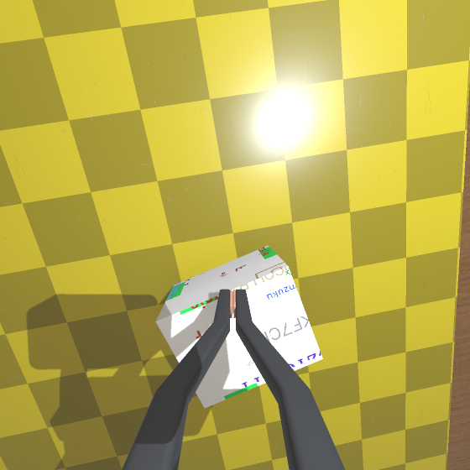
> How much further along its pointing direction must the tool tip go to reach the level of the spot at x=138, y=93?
3.8 inches.
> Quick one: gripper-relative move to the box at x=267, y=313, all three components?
Right: 1.0 inches, then down: 0.8 inches, then forward: 0.2 inches.
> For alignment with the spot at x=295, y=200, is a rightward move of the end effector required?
Yes.
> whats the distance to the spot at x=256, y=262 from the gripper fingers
1.8 inches.
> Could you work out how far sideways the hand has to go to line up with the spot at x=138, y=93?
Left: 3.0 inches.
